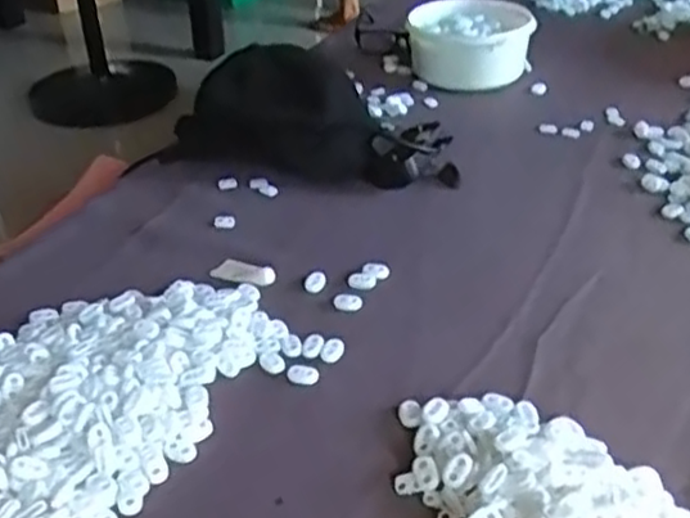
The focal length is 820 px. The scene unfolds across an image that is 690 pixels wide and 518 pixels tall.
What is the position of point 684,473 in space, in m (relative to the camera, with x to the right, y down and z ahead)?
(0.213, 0.134, 0.520)

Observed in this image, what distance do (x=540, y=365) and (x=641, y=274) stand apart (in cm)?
16.3

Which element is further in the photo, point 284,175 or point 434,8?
point 434,8

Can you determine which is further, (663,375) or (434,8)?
(434,8)

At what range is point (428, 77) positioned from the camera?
3.545ft

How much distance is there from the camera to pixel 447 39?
1064mm

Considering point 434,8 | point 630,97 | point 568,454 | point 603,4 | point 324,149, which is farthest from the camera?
point 603,4

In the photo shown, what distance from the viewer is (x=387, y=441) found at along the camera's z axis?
547 millimetres

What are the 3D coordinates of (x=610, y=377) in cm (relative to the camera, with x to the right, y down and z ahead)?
(19.2, 8.5, 59.6)

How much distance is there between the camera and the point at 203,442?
556 millimetres

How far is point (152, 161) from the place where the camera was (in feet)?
3.152

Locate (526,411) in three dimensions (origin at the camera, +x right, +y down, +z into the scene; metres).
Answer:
(0.123, 0.104, 0.560)

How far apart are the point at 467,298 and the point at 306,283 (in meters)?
0.138

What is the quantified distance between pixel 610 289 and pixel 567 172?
22.7 centimetres

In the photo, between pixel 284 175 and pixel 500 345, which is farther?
pixel 284 175

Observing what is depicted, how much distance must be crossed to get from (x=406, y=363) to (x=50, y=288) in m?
0.391

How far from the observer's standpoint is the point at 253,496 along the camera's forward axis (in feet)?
1.683

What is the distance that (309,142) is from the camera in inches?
34.42

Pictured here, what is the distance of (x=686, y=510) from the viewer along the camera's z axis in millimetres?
488

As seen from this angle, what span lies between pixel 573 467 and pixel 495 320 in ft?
0.601

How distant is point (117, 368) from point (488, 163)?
464mm

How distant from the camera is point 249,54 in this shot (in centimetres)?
86.8

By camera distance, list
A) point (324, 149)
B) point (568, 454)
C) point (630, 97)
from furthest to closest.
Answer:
point (630, 97) > point (324, 149) > point (568, 454)
